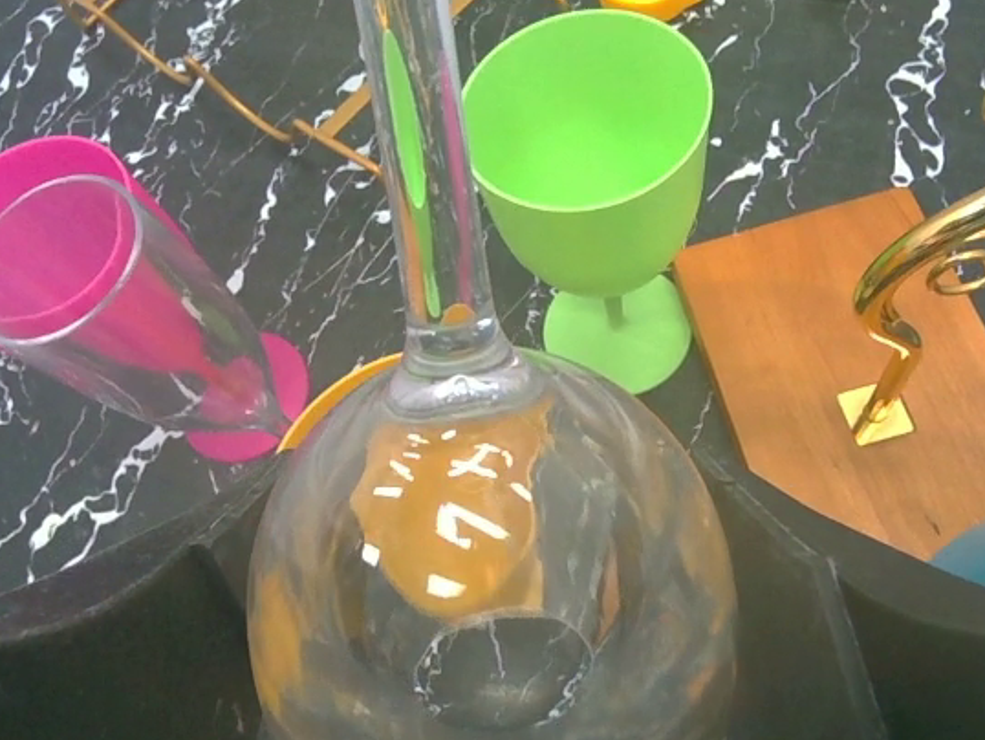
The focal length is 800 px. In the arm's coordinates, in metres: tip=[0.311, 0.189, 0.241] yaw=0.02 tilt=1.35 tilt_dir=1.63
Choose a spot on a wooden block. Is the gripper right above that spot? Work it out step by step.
Wooden block: pixel (918, 484)
Spot straight below the gripper: (502, 465)
Offset right in the picture ≈ 0.137 m
Offset up in the picture ≈ 0.051 m, after correcting for the viewing angle (in raw pixels, the point is below the landing spot)
Picture right, in the arm's axes = (cos(yaw), sin(yaw)) = (cos(0.02), sin(0.02)) = (1.000, 0.020)
Picture up, in the arm's axes = (-sin(yaw), cos(yaw)) = (-0.020, 1.000)
Move = offset right * picture right + offset up * picture up = 0.137 * (1.000, 0.020) + 0.051 * (-0.020, 1.000) = (0.136, 0.054) m
Target = tip + move = (0.311, 0.189) + (0.136, 0.054) = (0.447, 0.243) m
Length of the move = sqrt(0.136^2 + 0.054^2) = 0.146 m
Lined up (within 0.02 m)? 0.146 >= 0.02, so no
